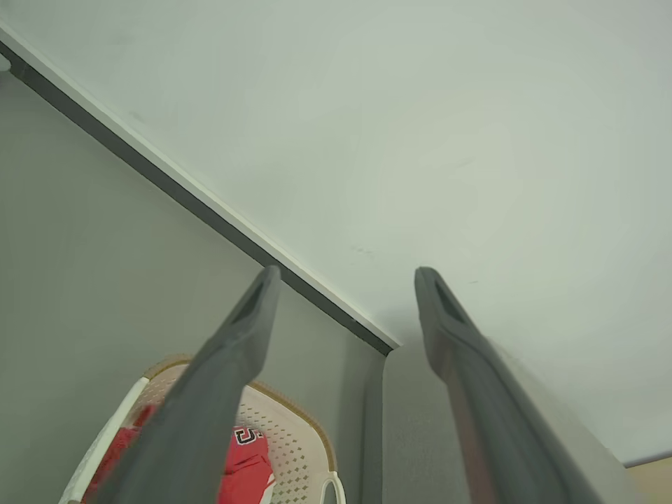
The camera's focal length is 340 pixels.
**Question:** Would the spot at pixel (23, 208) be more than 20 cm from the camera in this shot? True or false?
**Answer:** true

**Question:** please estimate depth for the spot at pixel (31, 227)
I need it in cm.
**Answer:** approx. 49.0 cm

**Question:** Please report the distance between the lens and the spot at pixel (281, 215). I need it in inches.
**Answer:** approx. 27.3 in

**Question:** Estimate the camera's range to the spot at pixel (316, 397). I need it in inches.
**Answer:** approx. 28.0 in

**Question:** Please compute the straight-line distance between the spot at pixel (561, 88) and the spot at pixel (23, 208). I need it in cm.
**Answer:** approx. 84.6 cm

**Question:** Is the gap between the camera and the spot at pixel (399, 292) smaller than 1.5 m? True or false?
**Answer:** true

